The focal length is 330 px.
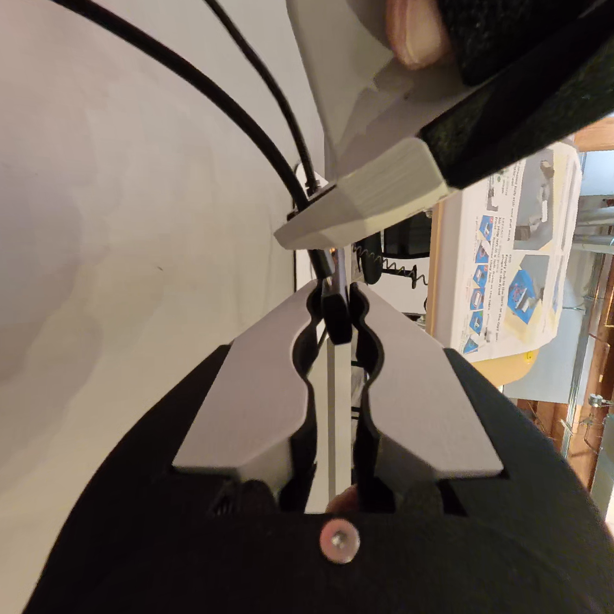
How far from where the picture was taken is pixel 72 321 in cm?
14.6

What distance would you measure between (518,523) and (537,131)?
0.070m

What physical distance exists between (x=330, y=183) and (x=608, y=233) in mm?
4251

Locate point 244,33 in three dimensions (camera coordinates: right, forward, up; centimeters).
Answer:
(-4.4, 26.2, 20.7)

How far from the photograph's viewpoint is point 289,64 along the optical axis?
340 mm

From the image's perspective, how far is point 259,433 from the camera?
0.070 m

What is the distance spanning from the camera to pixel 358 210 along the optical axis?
0.083 metres

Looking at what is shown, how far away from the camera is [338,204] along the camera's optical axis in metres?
0.085

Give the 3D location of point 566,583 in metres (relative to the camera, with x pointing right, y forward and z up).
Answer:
(0.036, 0.041, -0.039)

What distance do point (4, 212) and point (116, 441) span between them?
0.107m

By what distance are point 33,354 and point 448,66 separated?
16.2cm

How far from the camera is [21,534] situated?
5.15 inches

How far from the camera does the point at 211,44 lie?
0.738 ft

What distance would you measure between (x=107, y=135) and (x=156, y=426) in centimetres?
14.4

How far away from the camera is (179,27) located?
198mm

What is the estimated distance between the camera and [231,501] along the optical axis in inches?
2.41

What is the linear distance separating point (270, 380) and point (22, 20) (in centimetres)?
15.4

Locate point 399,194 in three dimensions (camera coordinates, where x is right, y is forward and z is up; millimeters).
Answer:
(22, 76, 26)
